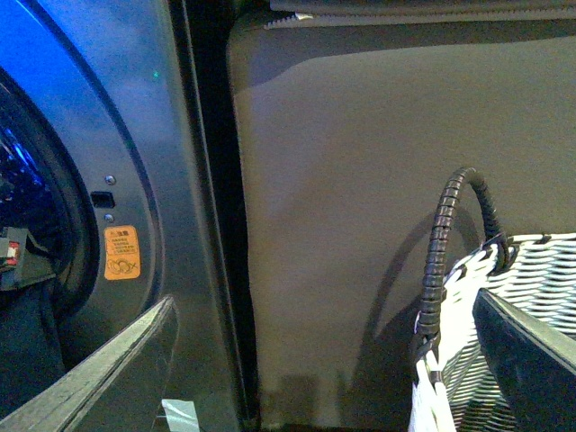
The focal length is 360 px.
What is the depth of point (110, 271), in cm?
33.4
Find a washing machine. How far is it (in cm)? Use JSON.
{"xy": [103, 139], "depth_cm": 27.0}
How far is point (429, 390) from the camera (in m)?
0.170
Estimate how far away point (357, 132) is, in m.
0.267
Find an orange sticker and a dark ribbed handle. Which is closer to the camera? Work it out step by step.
Orange sticker: pixel (122, 251), depth ≈ 32.3 cm
Dark ribbed handle: pixel (466, 175), depth ≈ 20.3 cm
Compare the depths: 20.3 < 32.3
Closer: dark ribbed handle
